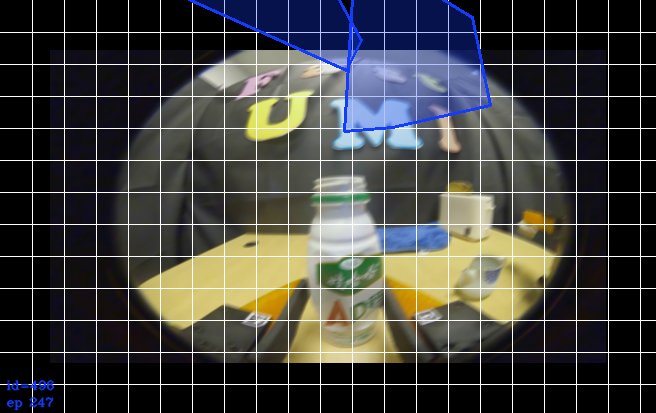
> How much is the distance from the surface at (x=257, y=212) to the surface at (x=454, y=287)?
~28.4in.
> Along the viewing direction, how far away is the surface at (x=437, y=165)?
~19.3in.
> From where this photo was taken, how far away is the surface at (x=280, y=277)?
~12.1in.
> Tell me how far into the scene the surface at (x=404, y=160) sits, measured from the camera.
~20.2in.
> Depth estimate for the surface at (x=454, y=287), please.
~6.5in.
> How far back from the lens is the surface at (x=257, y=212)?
~24.3in.
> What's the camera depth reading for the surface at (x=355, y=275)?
~3.3in.
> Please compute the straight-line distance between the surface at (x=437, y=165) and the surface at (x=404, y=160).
~6.5in.
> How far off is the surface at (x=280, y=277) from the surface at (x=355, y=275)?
~11.6in.
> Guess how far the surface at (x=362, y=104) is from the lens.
~19.2in.
